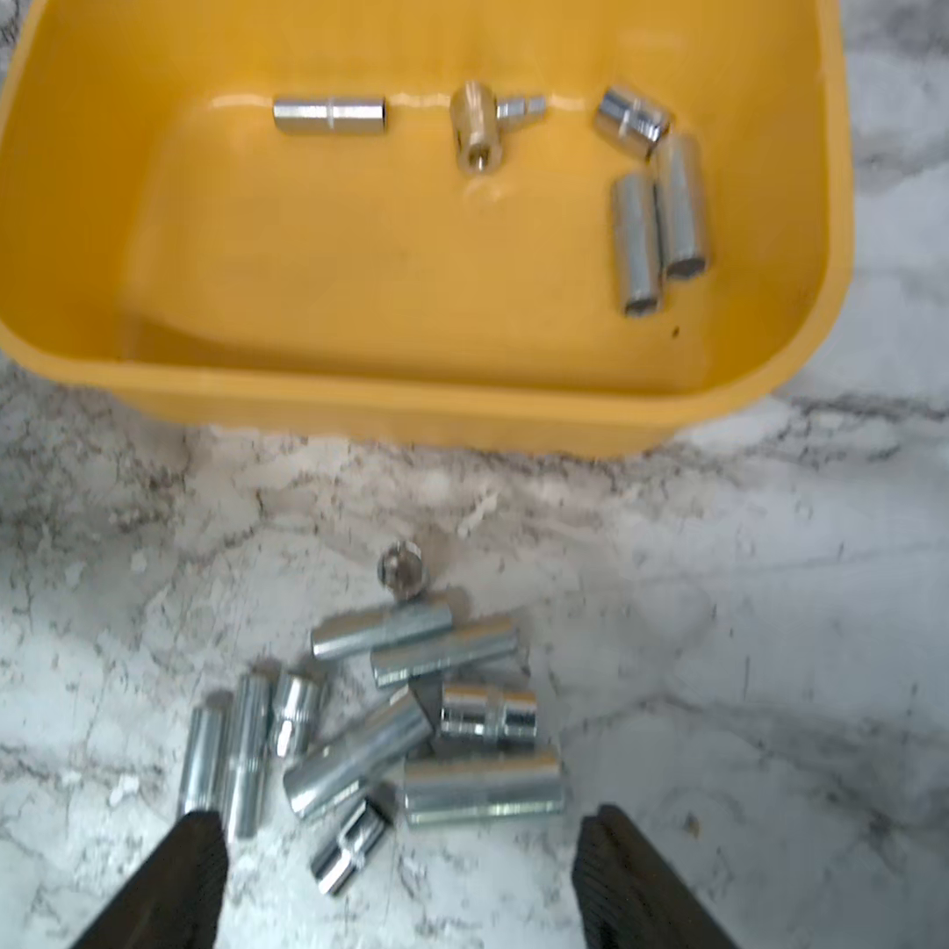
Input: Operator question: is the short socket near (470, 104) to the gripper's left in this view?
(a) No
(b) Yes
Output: (a) No
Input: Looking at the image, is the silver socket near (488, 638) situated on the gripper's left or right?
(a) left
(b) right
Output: (b) right
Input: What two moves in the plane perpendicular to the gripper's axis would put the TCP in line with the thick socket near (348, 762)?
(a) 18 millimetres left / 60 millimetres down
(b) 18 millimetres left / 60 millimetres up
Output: (a) 18 millimetres left / 60 millimetres down
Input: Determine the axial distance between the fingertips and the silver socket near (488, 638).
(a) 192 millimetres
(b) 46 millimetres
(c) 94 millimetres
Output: (c) 94 millimetres
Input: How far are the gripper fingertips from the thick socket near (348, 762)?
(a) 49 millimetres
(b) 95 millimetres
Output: (b) 95 millimetres
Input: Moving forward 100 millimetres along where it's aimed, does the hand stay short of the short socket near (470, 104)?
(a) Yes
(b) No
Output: (a) Yes
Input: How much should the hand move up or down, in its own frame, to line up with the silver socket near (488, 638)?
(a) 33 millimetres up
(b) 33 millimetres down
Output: (b) 33 millimetres down
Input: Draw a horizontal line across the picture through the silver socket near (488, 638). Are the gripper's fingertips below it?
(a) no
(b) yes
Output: (b) yes
